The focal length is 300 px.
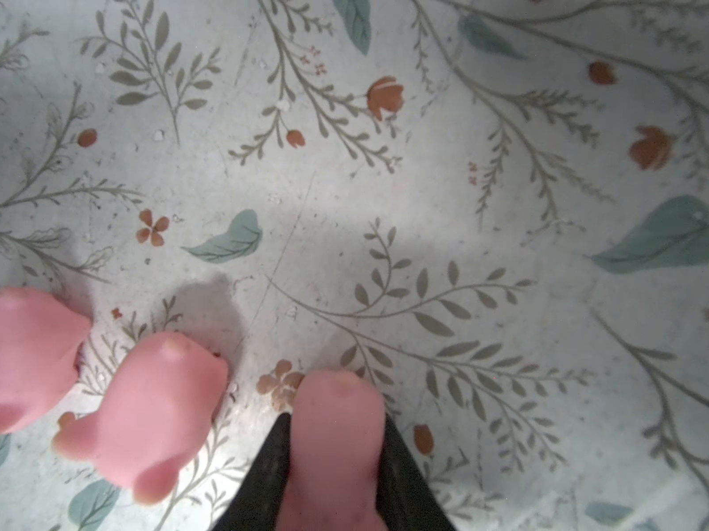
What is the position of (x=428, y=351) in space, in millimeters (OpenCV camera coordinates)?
(23, 25, 97)

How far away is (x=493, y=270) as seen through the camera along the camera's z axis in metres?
0.095

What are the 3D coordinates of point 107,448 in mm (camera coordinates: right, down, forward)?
(-68, 47, 78)

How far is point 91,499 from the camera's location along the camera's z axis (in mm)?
106

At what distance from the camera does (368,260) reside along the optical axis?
0.316 ft

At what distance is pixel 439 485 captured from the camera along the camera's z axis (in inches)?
3.91

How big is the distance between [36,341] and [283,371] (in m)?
0.074

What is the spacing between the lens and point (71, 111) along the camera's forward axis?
0.322 ft

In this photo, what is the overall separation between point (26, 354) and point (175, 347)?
0.049 meters

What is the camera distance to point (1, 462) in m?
0.108

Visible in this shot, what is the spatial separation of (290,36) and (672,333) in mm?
143

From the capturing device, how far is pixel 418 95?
0.092 m

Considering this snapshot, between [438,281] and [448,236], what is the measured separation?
0.014m

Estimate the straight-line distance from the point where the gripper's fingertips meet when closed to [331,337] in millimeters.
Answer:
27

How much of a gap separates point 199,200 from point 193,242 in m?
0.014

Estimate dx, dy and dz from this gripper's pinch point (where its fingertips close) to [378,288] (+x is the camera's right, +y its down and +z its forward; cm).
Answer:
(1.5, -4.2, 0.1)

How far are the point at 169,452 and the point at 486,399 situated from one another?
0.094 meters

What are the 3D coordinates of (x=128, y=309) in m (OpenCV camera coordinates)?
(-0.081, 0.015, 0.101)

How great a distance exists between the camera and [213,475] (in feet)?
0.339

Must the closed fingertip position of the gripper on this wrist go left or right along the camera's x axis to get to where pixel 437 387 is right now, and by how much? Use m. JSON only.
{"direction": "right", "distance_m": 0.033}

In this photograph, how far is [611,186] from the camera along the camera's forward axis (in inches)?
3.61

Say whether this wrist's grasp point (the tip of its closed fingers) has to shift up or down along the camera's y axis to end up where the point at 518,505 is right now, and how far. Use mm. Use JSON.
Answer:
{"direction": "down", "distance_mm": 22}
